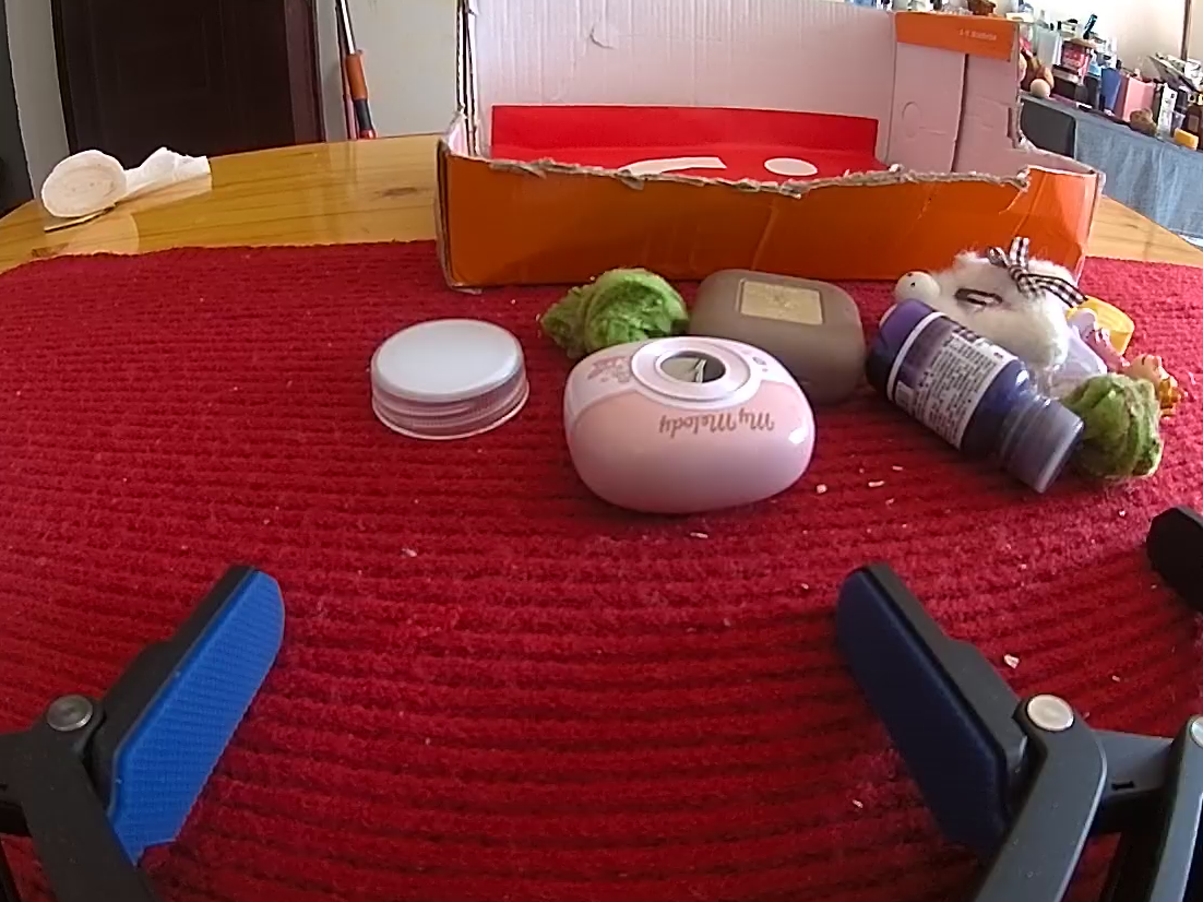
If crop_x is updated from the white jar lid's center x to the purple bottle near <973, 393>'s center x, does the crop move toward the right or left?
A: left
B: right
B: right
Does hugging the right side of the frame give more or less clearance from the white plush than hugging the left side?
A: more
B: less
B: less
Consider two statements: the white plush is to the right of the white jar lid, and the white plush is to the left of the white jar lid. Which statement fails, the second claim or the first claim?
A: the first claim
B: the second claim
B: the second claim
